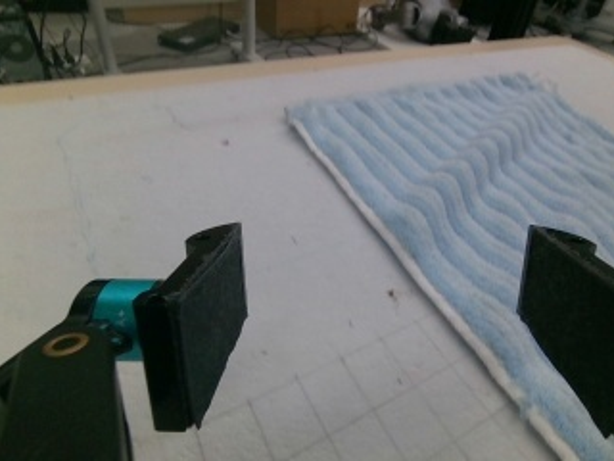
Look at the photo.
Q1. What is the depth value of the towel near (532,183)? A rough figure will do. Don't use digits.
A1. Twenty-eight centimetres.

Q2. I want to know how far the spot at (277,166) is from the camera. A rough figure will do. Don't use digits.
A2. Twenty-six centimetres.

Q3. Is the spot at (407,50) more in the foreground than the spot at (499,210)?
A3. No.

